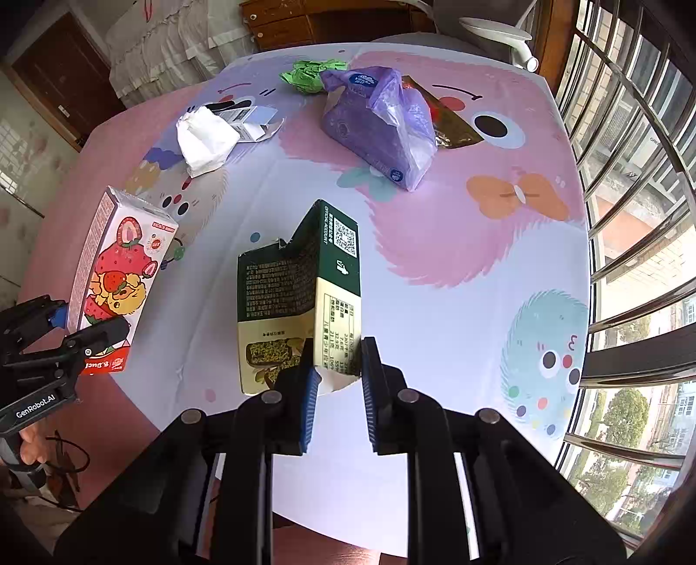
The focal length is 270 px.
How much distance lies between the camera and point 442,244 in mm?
206

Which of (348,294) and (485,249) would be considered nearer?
(348,294)

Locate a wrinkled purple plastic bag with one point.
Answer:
[383,126]

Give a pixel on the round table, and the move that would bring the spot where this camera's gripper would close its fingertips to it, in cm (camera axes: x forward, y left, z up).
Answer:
[435, 278], offset (6.9, -7.2, 3.2)

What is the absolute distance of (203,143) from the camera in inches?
9.52

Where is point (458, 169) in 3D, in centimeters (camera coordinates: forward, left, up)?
(22.9, -11.5, 10.1)

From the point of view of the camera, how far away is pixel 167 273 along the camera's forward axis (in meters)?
0.25

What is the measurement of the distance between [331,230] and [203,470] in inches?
4.52

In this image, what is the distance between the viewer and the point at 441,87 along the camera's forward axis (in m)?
0.28

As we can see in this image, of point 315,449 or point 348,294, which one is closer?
point 348,294

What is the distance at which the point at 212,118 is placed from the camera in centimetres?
24.8

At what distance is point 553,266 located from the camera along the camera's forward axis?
179 mm

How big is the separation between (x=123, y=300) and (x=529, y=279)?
0.30 meters

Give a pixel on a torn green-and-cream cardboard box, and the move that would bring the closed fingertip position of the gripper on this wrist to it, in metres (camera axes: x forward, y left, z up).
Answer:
[300,287], offset (0.012, 0.022, 0.029)

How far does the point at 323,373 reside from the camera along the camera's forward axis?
0.343 feet

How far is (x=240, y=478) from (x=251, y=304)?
115 mm

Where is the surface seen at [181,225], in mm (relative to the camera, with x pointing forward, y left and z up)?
(275, 188, 56)

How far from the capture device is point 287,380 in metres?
0.09

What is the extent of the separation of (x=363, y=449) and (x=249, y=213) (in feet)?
0.78
